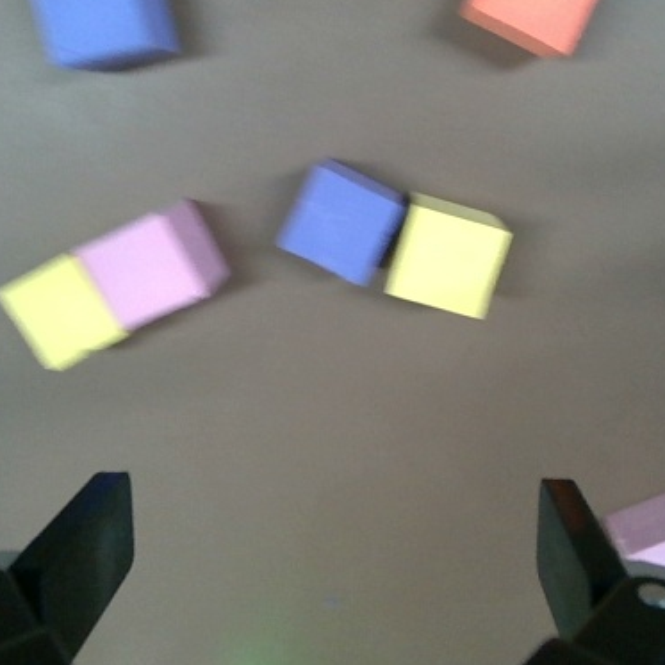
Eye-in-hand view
Q1. Which direction, right or left, is a sideways-moving arm going if it passes over the purple-blue matte foam cube at column 344, row 221 before the pink cube at column 154, row 266? Answer in JSON.
A1. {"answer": "left"}

Q2. If you cut the photo in half but wanted to keep the yellow block at column 451, row 252, which half would you throw away, left or right? Answer in JSON.
A2. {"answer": "left"}

Q3. To push the yellow block at column 451, row 252 off the nearer of the photo's left and right edges, which side of it do I poke, right or left? Answer in JSON.
A3. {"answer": "left"}

Q4. If a marble started at the pink cube at column 154, row 266 and rolled straight toward the left edge of the photo, would it cross the photo's centre line? Answer in JSON.
A4. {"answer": "no"}

